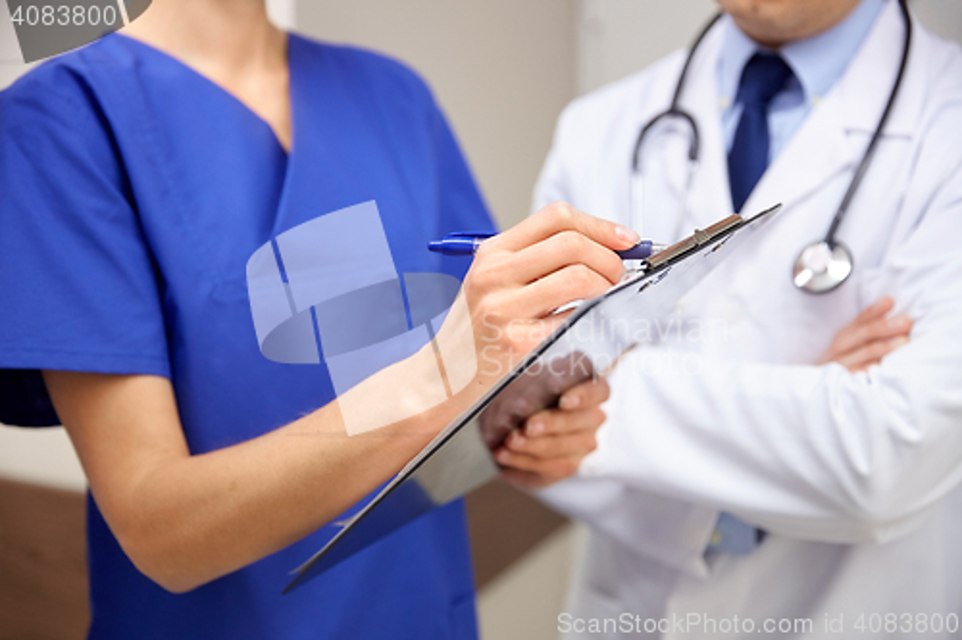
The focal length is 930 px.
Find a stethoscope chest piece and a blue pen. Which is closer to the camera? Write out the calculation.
Stethoscope chest piece: pixel (822, 268), depth ≈ 73.2 cm
Blue pen: pixel (476, 239), depth ≈ 48.5 cm
Comparison: 48.5 < 73.2
Closer to the camera: blue pen
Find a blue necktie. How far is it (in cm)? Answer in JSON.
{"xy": [743, 185], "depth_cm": 80.3}
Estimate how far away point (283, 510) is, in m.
0.530
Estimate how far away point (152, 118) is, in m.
0.588
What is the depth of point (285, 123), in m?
0.644
